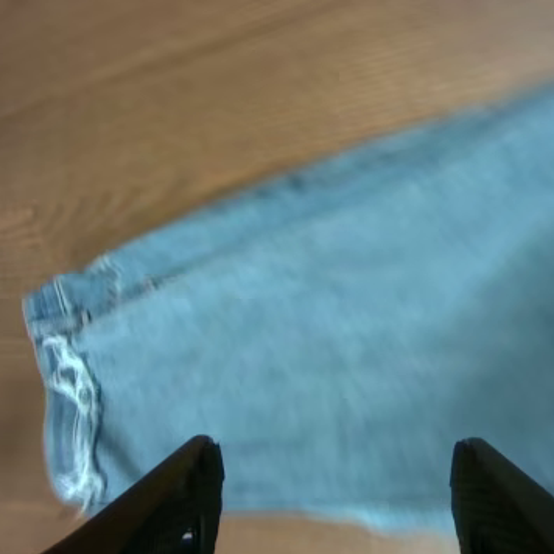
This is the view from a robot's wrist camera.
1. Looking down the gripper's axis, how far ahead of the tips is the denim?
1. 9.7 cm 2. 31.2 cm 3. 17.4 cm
3
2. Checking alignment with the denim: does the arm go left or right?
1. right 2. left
1
